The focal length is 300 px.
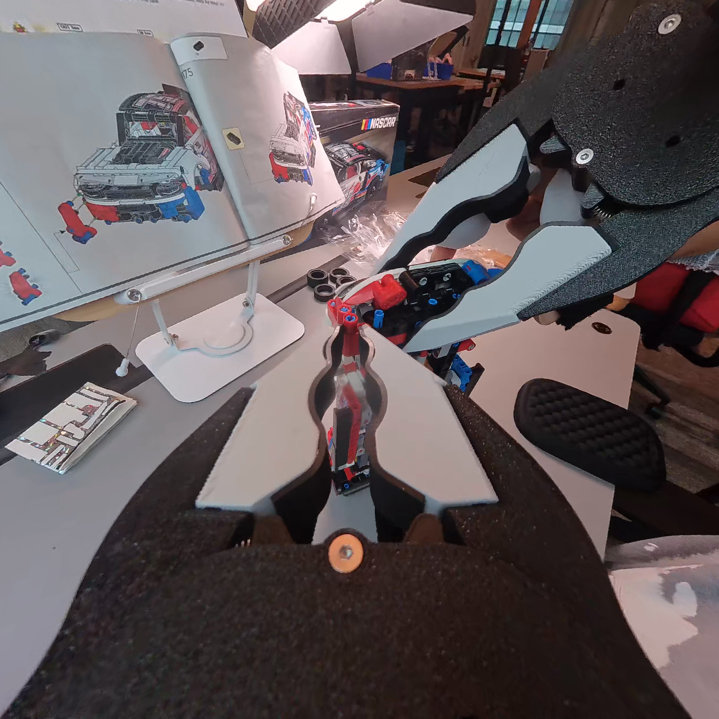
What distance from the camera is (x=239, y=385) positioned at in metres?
0.438

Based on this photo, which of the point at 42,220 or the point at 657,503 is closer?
the point at 42,220

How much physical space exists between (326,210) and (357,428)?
0.409 meters

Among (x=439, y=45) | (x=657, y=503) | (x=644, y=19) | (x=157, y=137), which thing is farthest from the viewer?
(x=439, y=45)

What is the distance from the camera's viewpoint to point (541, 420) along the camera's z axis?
16.21 inches

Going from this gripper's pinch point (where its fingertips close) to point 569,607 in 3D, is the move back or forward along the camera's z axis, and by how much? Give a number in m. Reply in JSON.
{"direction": "back", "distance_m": 0.104}

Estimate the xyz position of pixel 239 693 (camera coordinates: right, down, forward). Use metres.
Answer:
(-0.015, 0.042, 0.038)

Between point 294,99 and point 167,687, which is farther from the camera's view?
point 294,99

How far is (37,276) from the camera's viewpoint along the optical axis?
0.854 ft

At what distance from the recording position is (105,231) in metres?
0.282

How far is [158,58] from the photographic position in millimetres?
282

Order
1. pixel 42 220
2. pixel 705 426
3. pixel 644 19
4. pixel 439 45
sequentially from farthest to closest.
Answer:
pixel 439 45, pixel 705 426, pixel 42 220, pixel 644 19

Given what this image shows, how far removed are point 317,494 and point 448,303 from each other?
0.131m

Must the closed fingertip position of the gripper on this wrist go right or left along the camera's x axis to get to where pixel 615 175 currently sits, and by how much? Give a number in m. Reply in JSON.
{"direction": "right", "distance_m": 0.096}

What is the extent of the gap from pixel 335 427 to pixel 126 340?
453 mm

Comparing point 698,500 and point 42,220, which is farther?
point 698,500

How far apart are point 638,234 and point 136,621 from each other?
17.4cm

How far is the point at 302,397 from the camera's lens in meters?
0.092

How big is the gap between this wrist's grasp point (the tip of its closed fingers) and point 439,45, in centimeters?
390.1

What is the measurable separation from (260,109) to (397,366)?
0.400m

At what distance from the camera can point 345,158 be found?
2.057 feet

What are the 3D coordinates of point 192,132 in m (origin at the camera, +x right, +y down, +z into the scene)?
(-0.171, -0.233, 0.310)

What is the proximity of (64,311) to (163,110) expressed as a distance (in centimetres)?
21.3

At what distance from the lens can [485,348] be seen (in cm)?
53.0

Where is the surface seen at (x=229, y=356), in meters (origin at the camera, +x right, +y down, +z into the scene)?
(-0.203, -0.005, 0.470)

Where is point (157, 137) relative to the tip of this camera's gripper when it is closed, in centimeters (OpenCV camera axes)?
(-19.6, -20.1, 13.9)

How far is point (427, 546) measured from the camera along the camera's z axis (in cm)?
5.3
